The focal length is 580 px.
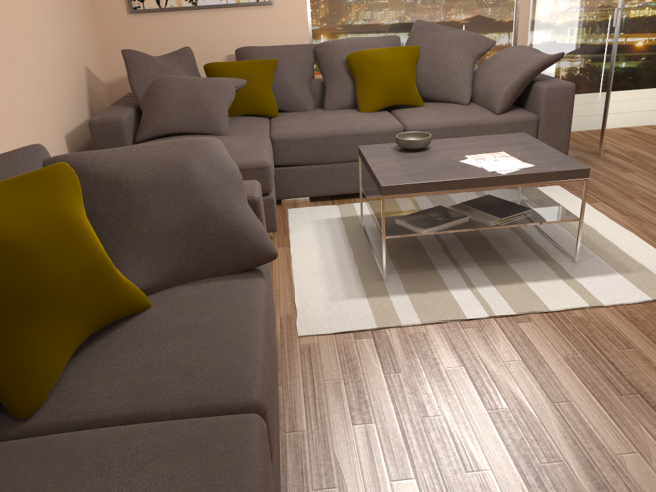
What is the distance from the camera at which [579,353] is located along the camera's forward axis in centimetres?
250

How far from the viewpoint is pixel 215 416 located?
4.70 ft

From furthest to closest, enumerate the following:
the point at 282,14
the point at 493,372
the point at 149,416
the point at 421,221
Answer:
1. the point at 282,14
2. the point at 421,221
3. the point at 493,372
4. the point at 149,416

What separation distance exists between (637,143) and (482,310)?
11.8 feet

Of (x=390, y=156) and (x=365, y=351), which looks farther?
(x=390, y=156)

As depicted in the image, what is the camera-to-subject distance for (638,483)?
6.07 feet

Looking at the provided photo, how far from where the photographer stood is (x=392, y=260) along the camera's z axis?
3.42 meters

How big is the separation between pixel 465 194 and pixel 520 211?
0.45 m

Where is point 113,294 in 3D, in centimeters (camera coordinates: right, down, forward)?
(-64, 15, 173)

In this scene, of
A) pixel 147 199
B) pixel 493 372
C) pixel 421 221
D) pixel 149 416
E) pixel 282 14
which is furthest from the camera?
pixel 282 14

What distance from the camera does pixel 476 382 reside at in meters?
2.36

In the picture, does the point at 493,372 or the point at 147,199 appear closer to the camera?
the point at 147,199

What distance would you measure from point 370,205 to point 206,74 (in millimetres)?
2195

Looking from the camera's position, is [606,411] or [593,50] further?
[593,50]

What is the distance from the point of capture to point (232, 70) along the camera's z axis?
15.7ft

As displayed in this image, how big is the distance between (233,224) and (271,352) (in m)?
0.55

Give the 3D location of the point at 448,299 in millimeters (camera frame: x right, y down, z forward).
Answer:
(621, 274, 2979)

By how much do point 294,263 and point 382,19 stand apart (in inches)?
118

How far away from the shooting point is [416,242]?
144 inches

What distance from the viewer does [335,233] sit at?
12.7 feet

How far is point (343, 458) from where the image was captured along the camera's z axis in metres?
2.02

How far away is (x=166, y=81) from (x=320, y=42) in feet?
5.68

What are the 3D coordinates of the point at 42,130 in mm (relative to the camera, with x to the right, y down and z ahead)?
(-1872, -754, 3789)
